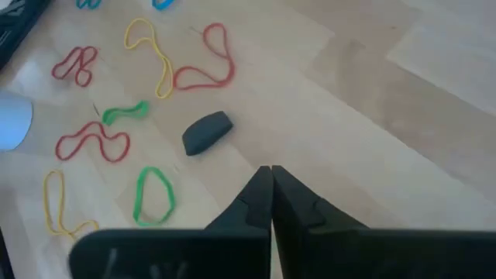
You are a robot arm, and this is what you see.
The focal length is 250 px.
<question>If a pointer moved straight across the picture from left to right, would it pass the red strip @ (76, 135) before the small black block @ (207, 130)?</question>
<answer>yes</answer>
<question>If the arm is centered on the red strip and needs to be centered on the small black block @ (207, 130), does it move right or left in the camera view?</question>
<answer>right</answer>
